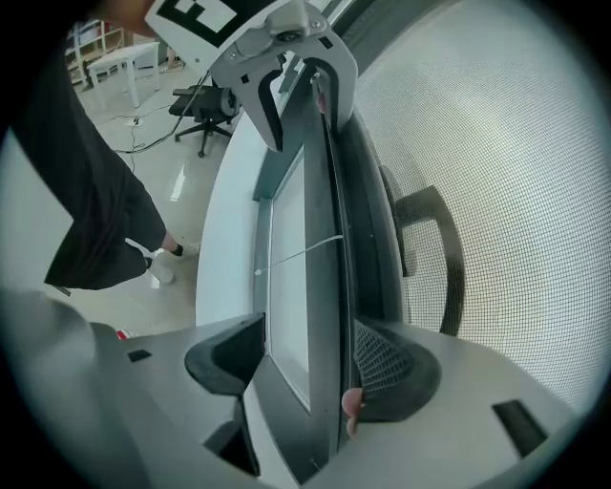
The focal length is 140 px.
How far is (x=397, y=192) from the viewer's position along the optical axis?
0.13 m

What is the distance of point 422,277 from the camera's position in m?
0.10

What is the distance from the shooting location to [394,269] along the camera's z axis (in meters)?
0.09

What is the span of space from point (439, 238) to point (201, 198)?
4.371 feet

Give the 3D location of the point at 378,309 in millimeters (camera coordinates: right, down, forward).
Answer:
(49, 44, 88)

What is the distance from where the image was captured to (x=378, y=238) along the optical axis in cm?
9.7

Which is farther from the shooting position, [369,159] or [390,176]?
[390,176]

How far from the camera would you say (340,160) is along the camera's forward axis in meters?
0.12

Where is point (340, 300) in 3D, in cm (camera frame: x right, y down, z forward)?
(2.4, 4.0, 10.1)

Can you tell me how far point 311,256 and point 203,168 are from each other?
144.1 centimetres

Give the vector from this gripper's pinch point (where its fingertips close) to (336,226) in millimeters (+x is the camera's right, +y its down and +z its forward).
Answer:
(30, -68, 5)

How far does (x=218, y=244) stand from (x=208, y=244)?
0.167 ft

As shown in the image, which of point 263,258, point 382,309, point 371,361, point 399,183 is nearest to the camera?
point 371,361

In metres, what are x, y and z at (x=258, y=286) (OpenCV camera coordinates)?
(-0.256, 0.209, 0.708)

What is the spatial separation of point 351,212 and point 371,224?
0.066 feet

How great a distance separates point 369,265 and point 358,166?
84 millimetres

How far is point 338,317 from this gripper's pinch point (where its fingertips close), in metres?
0.03

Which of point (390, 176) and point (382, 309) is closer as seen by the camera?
point (382, 309)

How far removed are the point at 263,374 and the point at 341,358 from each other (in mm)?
599

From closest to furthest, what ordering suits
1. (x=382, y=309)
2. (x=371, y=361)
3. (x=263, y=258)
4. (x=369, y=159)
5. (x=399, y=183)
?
(x=371, y=361) < (x=382, y=309) < (x=369, y=159) < (x=399, y=183) < (x=263, y=258)

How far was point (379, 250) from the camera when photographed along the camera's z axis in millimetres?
96

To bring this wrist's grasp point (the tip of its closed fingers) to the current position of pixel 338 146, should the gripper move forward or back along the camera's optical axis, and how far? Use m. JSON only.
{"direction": "forward", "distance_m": 0.021}

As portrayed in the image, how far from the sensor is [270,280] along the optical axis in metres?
0.73

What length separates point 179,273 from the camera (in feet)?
2.55

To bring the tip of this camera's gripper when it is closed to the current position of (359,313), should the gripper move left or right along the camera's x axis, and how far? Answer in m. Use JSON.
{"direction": "right", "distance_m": 0.045}

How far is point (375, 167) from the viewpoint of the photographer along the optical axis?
104mm
